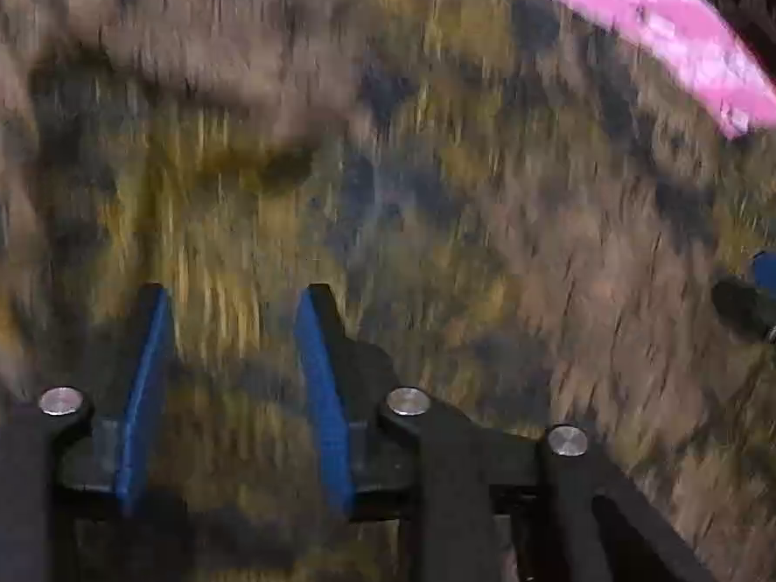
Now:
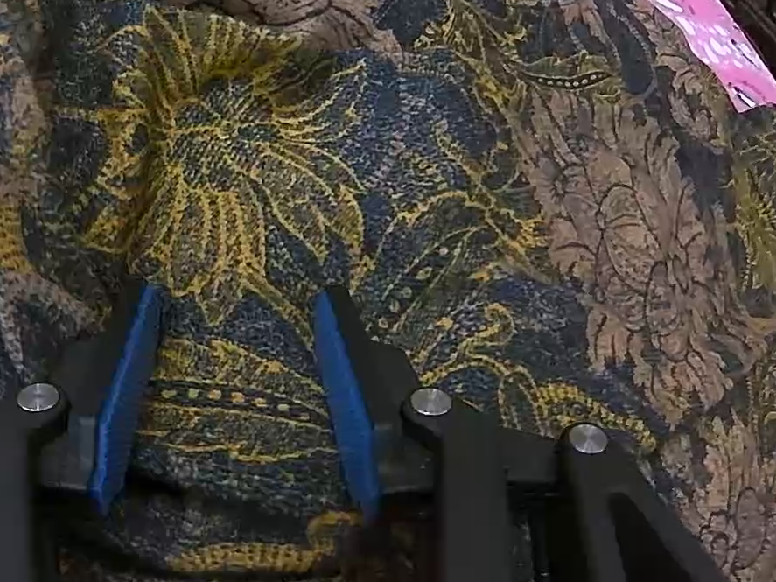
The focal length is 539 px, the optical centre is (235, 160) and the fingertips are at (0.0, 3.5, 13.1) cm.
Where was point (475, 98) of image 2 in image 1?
[446, 178]
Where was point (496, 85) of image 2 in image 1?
[467, 162]
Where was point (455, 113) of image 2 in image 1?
[427, 193]
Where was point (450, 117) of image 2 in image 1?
[423, 197]
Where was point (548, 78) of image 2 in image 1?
[523, 146]
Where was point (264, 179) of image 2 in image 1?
[254, 266]
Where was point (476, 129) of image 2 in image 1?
[446, 207]
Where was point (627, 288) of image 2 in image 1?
[595, 337]
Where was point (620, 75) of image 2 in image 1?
[599, 127]
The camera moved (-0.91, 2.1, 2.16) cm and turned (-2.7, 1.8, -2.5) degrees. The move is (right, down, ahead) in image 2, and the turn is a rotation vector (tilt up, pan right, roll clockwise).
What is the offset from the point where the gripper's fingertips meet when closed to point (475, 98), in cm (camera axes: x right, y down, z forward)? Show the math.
Same point in image 1: (446, 178)
Lens distortion: too large to triangulate
Estimated depth: about 16.3 cm
Right of the camera: about 7.8 cm
Down from the camera: about -2.0 cm
From the fingertips = (right, down, depth) - fingertips = (7.8, -2.0, 16.3) - (0.0, 3.5, 13.1) = (7.8, -5.5, 3.2) cm
Between the fingers? no
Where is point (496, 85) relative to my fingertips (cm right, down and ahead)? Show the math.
Same point in image 1: (467, 162)
Lens distortion: too large to triangulate
Estimated depth: about 17.1 cm
Right of the camera: about 9.1 cm
Down from the camera: about -2.6 cm
From the fingertips = (right, down, depth) - fingertips = (9.1, -2.6, 17.1) - (0.0, 3.5, 13.1) = (9.1, -6.1, 4.0) cm
Between the fingers? no
